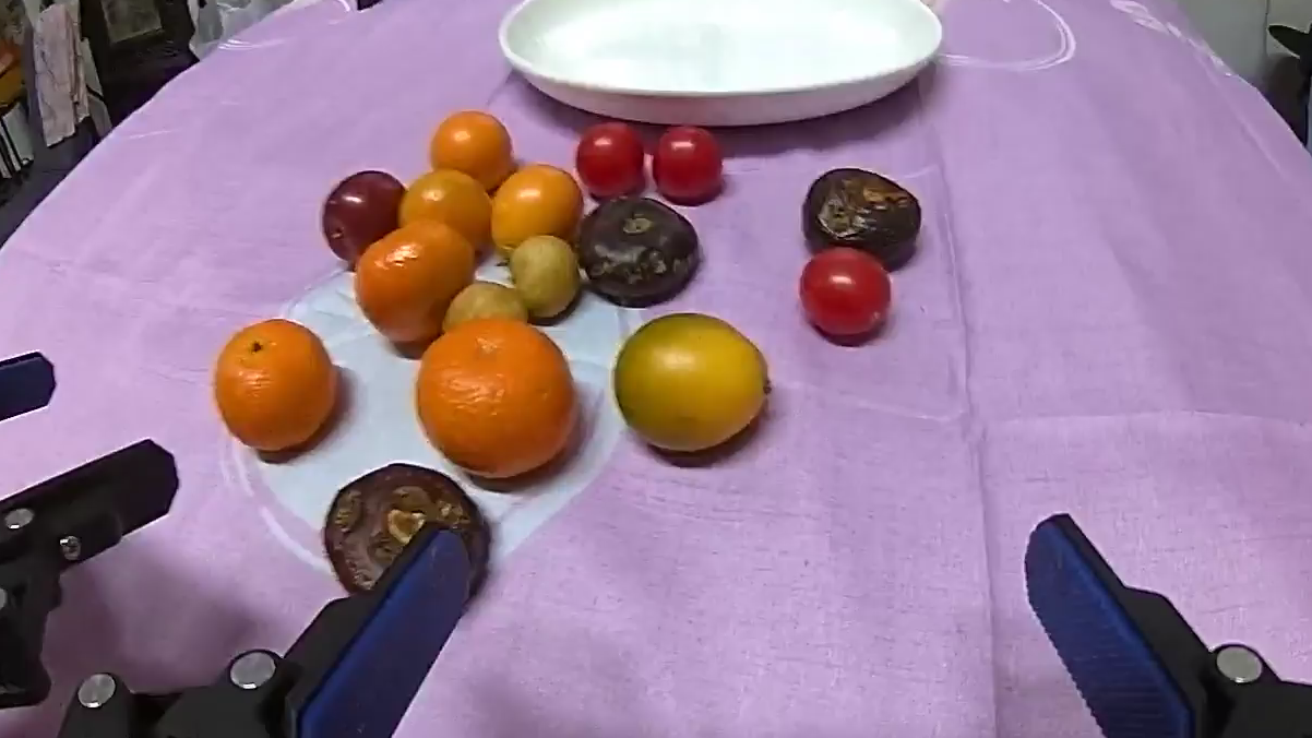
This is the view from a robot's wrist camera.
Set the gripper width for the green-yellow fruit @ 689,381: how wide is it? I need it in cm. 4.0
width check, the dark wrinkled fruit @ 634,243 vs 1.7 centimeters: is it wider yes
The pale printed circle @ 379,430 and the dark wrinkled fruit @ 634,243: distance? I need it in cm. 10.6
